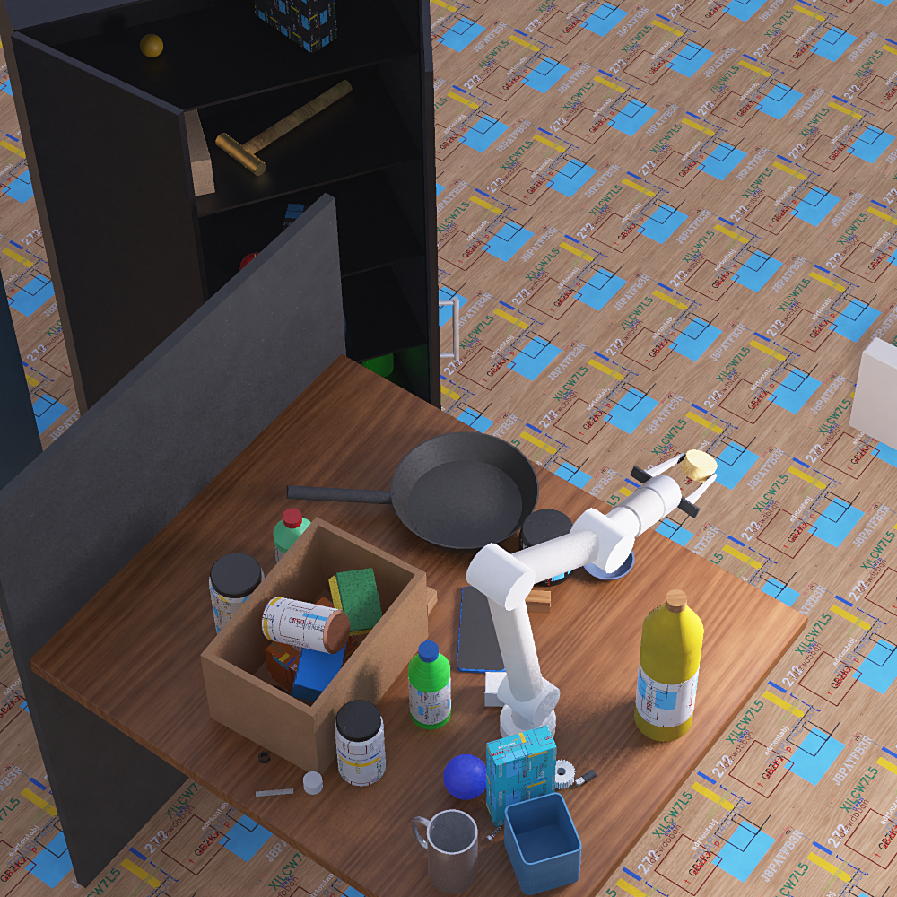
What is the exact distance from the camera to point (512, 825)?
337.4cm

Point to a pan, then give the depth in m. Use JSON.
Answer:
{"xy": [453, 491], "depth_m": 3.799}

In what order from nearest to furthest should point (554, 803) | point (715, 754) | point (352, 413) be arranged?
1. point (554, 803)
2. point (352, 413)
3. point (715, 754)

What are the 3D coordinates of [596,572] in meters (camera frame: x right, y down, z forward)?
(0.234, 0.197, 3.691)

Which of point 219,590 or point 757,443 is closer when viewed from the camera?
point 219,590

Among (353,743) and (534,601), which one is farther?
(534,601)

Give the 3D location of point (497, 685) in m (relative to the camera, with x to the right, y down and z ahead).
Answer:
(0.074, 0.359, 3.519)

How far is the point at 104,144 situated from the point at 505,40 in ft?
6.607

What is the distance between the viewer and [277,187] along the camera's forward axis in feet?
13.729

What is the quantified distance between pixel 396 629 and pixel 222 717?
0.298 m

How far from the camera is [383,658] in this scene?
3.489 metres

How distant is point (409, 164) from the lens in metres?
4.342

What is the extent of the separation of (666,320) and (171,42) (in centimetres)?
140.9

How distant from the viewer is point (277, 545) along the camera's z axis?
11.878 feet

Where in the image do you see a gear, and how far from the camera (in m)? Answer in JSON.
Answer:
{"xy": [567, 776], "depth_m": 3.443}

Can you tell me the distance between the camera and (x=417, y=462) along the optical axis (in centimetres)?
381.1

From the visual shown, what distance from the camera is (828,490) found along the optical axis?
4.704m

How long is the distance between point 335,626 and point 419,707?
7.28 inches

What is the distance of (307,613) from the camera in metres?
3.428
